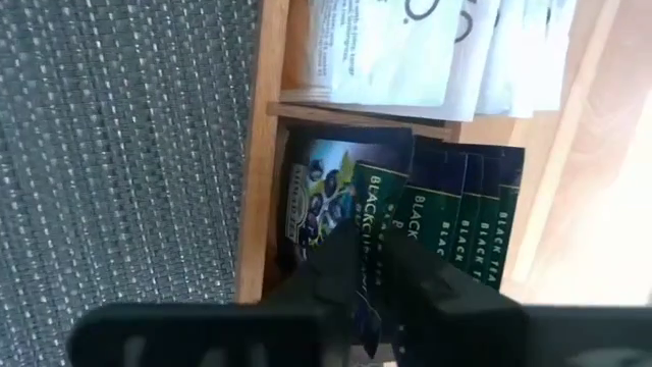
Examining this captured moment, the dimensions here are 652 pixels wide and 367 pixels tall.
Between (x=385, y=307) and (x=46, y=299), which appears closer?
(x=385, y=307)

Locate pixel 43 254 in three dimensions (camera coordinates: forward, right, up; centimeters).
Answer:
(14.1, -12.1, -3.0)

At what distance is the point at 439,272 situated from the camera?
71 mm

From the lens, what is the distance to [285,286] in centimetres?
6.5

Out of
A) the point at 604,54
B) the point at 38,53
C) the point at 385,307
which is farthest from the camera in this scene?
the point at 604,54

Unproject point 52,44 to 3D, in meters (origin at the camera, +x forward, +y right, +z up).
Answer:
(0.131, -0.109, 0.056)

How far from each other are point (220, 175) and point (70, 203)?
6.3 cm

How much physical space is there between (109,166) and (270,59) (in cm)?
8.4

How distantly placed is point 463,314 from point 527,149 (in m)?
0.183

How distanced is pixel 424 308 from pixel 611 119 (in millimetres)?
233

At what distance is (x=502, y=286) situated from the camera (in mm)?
212

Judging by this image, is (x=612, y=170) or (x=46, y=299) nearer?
(x=46, y=299)

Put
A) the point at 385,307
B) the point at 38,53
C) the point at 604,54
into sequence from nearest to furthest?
the point at 385,307 → the point at 38,53 → the point at 604,54

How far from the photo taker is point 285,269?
0.145m

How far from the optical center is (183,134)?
0.149 metres

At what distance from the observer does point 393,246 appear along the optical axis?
8.5cm

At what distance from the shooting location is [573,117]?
20.6 cm

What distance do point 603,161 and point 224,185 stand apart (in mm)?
241

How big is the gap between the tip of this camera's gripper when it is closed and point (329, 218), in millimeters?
19

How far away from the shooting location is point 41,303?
0.470 ft

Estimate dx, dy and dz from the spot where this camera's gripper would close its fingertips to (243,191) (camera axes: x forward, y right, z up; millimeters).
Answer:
(47, -49, 15)

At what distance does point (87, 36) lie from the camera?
13.4 cm

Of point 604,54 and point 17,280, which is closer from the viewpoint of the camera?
point 17,280

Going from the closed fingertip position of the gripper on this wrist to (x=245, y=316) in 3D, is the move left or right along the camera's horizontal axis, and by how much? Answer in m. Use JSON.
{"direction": "left", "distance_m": 0.019}

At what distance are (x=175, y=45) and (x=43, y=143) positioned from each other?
0.067m

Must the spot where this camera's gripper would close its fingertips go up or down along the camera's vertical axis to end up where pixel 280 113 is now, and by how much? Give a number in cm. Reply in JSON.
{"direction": "up", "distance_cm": 5.1}

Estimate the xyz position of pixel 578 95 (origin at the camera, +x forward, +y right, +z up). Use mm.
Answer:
(204, 157, 55)
